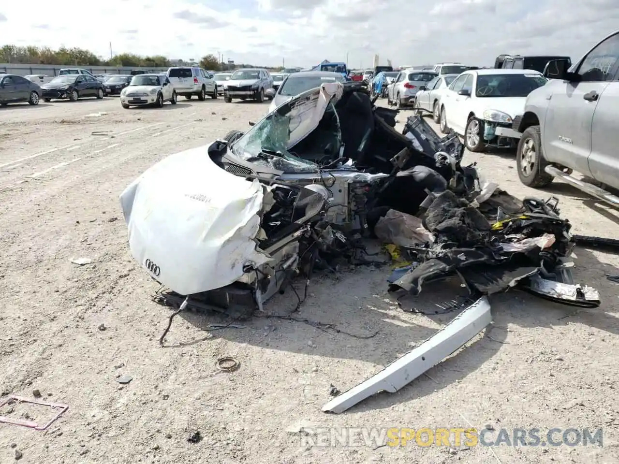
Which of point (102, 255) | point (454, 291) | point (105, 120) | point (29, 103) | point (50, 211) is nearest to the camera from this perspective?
point (454, 291)

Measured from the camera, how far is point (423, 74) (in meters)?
20.6

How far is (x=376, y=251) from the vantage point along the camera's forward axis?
5.08 metres

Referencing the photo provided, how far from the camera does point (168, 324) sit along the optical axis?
3600mm

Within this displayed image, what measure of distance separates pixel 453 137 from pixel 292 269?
3434 millimetres

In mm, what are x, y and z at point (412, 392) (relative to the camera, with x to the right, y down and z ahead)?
(622, 974, 2883)

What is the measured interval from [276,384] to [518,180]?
663 cm

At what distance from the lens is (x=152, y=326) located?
11.9 feet

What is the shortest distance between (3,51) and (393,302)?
73.5 m

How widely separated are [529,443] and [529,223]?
2.47m

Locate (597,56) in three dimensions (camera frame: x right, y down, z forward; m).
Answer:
(3.46, -2.11, 5.72)

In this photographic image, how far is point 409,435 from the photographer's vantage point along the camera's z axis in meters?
2.53

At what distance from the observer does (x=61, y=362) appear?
10.4ft

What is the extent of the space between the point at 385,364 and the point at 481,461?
91 cm

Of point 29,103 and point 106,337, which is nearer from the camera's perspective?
point 106,337

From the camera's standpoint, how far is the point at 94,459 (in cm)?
238

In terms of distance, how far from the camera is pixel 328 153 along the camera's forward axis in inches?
212

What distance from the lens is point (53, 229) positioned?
5.62m

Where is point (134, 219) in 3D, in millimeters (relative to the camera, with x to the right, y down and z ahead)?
(-1484, -105, 4043)

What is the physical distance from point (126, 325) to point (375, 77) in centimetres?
3087

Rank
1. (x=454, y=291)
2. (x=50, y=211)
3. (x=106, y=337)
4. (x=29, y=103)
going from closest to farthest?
(x=106, y=337) < (x=454, y=291) < (x=50, y=211) < (x=29, y=103)

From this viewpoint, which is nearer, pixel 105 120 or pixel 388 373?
pixel 388 373

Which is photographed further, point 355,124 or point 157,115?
point 157,115
